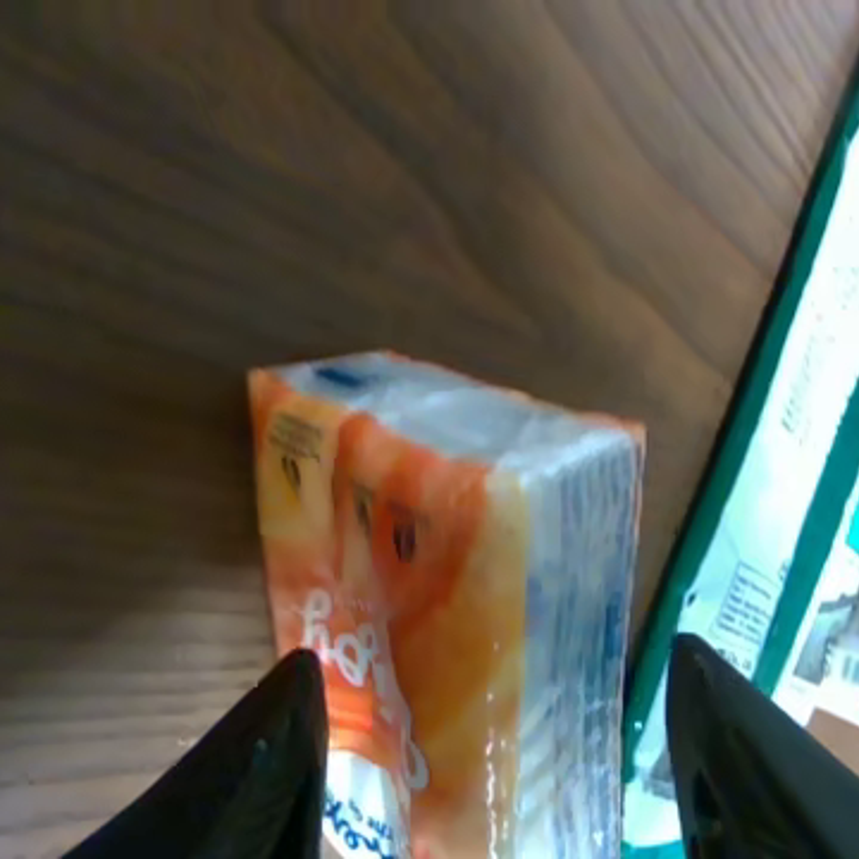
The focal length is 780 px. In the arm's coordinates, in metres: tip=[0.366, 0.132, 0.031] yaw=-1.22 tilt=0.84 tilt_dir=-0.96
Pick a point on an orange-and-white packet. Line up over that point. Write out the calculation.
Orange-and-white packet: pixel (440, 597)
Spot straight below the gripper: (477, 710)
Offset right in the image ≈ -0.010 m
Offset up in the image ≈ 0.020 m
Image right, in the arm's axes = (cos(yaw), sin(yaw)) = (cos(-1.22), sin(-1.22)) = (0.344, -0.939)
Image up, in the arm's axes = (-sin(yaw), cos(yaw)) = (0.939, 0.344)
Move = offset right × image right + offset up × image up = -0.010 × (0.344, -0.939) + 0.020 × (0.939, 0.344) = (0.015, 0.016) m
Target = tip + move = (0.366, 0.132) + (0.015, 0.016) = (0.381, 0.148) m
Length of the move = √(0.015² + 0.016²) = 0.022 m
Lined up before moving (within 0.02 m)? 0.022 ≥ 0.02, so no
